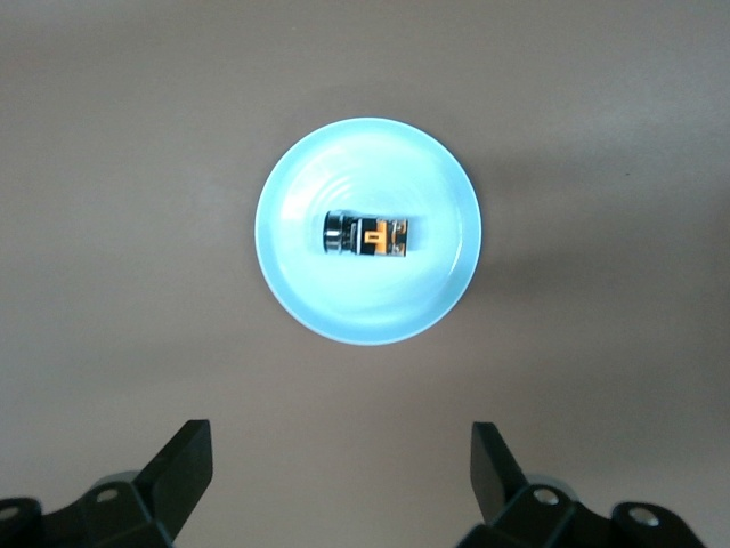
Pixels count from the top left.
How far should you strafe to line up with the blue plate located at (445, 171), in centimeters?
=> 7.2 centimeters right
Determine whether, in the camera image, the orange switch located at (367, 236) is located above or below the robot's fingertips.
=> above
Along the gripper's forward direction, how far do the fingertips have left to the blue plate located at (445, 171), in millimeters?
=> 203 millimeters
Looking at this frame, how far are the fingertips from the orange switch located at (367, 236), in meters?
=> 0.203 meters
